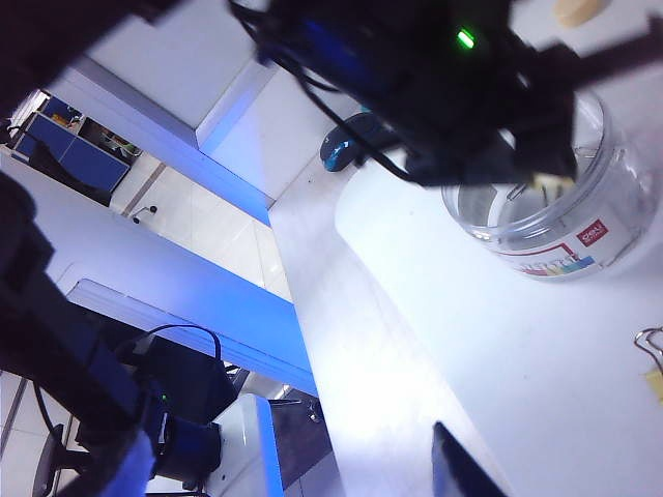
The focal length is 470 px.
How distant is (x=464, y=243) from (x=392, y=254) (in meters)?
0.074

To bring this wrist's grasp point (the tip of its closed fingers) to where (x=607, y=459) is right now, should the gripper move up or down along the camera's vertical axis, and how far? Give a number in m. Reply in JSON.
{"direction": "down", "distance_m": 0.064}

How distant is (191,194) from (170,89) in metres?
3.233

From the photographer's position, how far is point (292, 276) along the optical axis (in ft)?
2.036

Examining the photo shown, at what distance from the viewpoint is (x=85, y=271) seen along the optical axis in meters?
0.683

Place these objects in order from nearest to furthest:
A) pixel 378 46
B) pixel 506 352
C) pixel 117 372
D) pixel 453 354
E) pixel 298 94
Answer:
pixel 378 46, pixel 506 352, pixel 453 354, pixel 117 372, pixel 298 94

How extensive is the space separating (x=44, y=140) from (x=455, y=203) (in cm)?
507.5

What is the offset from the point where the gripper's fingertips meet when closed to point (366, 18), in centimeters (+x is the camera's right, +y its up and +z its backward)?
(1.9, 12.1, -7.7)

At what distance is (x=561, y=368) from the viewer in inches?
10.26

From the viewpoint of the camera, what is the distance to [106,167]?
15.510 feet

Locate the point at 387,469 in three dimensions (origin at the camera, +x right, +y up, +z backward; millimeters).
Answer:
(41, -180, -382)

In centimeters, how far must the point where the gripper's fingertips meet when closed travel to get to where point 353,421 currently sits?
35.8

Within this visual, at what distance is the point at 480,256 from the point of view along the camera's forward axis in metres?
0.338

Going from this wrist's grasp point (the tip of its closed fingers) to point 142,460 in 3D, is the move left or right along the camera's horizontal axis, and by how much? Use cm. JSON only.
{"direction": "left", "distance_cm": 2.9}

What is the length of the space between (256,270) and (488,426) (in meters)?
2.133

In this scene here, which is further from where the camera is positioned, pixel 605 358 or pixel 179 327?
pixel 179 327

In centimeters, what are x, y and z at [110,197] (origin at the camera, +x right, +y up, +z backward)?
(-227.2, 49.8, -473.5)

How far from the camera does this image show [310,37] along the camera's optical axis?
0.177 meters

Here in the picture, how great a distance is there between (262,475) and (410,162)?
0.368 meters

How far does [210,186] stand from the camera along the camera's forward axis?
0.721 metres

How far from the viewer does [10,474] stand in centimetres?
255.9

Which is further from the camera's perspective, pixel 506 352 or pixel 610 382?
pixel 506 352

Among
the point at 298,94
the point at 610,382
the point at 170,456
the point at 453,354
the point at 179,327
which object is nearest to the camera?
the point at 610,382

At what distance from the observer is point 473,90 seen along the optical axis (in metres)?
0.201

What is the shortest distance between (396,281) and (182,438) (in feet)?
0.975

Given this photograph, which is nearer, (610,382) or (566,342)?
(610,382)

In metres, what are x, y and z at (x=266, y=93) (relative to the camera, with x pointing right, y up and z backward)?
(-0.098, 0.214, -0.657)
